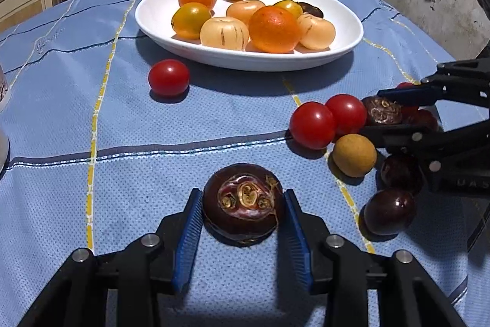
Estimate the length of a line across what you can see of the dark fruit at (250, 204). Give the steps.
True size ≈ 3.9 cm
Edges: (202, 204), (283, 204)
Apparent size = 283 - 202 = 81 px
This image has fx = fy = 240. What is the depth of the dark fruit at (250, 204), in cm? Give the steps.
Depth = focal length × true size / apparent size = 240 × 3.9 / 81 = 11.6 cm
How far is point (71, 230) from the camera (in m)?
0.108
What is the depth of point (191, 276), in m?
0.103
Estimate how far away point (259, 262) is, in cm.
11.0
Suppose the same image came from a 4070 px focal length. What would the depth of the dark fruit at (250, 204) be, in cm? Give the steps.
Depth = focal length × true size / apparent size = 4070 × 3.9 / 81 = 196.0 cm
